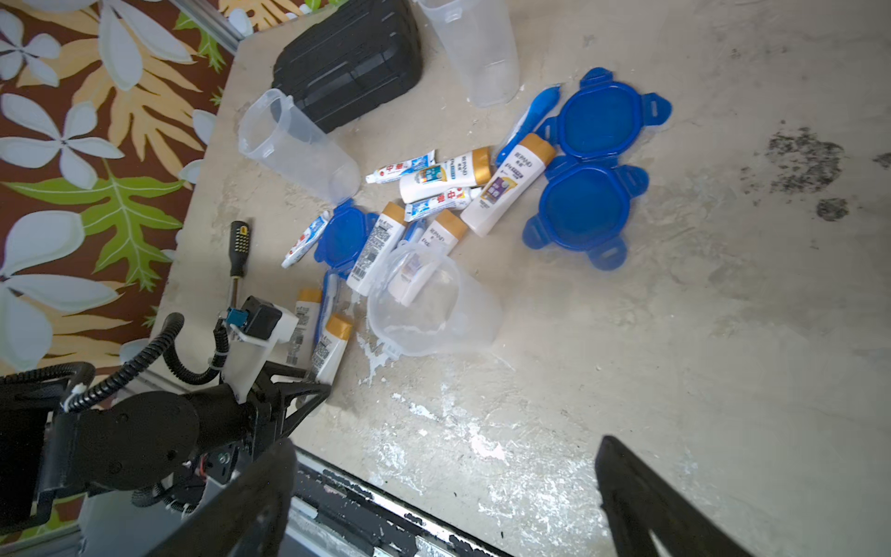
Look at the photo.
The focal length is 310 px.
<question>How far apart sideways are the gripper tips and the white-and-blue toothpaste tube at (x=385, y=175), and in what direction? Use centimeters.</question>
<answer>Left: 8.4 centimeters.</answer>
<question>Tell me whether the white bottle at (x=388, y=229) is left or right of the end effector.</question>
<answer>Left.</answer>
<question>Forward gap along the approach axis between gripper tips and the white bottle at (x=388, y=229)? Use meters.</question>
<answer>0.327 meters.</answer>
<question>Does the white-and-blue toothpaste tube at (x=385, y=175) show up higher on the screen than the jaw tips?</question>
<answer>Yes.</answer>
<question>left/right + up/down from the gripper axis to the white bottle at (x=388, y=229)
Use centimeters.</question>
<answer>Left: 7.4 centimeters, down: 4.1 centimeters.</answer>
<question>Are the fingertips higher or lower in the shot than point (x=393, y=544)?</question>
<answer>Higher.</answer>
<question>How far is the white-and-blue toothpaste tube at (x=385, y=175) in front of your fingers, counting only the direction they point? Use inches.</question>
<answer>15.3 inches.</answer>
